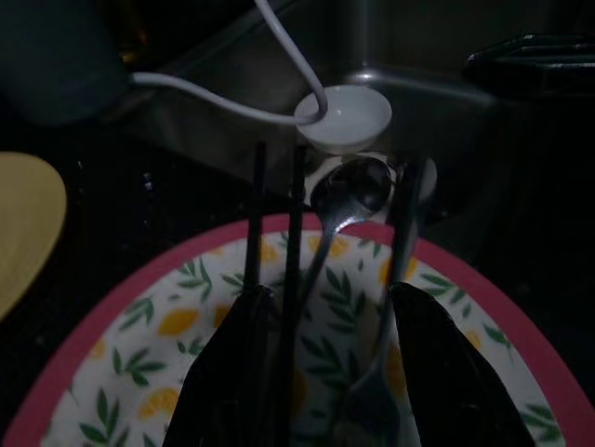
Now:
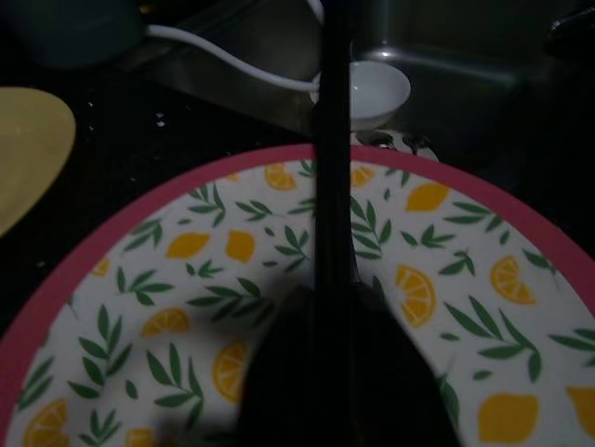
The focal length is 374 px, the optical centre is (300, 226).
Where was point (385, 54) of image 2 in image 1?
[366, 76]
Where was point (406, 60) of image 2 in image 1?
[388, 81]
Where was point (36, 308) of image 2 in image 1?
[38, 395]
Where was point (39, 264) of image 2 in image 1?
[38, 339]
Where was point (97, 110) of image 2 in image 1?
[86, 169]
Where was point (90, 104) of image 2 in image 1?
[79, 164]
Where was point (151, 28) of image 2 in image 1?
[135, 76]
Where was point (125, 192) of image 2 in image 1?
[116, 261]
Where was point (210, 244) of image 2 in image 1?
[198, 320]
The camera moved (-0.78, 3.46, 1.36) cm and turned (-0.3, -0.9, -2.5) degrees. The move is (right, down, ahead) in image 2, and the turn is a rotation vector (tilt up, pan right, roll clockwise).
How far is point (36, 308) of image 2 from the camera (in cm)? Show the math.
In image 1: (38, 395)
Lens distortion: small
Corrected for the turn = (38, 395) rotated by (0.3, 0.9, 2.5) degrees = (40, 380)
Parallax in y = 380 − 308 = 72 px
Pixels from centre = 380 − 226 = 154 px
Depth = (focal length × move down − pixels from centre × move ahead) / parallax = (374 × 3.46 − 154 × 1.36) / 72 = (1294.04 − 209.44) / 72 = 1084.6 / 72 = 15.1 cm
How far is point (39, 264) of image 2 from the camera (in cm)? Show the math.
In image 1: (38, 339)
Lens distortion: small
Corrected for the turn = (38, 339) rotated by (0.3, 0.9, 2.5) degrees = (42, 324)
Parallax in y = 324 − 264 = 60 px
Pixels from centre = 324 − 226 = 98 px
Depth = (focal length × move down − pixels from centre × move ahead) / parallax = (374 × 3.46 − 98 × 1.36) / 60 = (1294.04 − 133.28) / 60 = 1160.76 / 60 = 19.3 cm
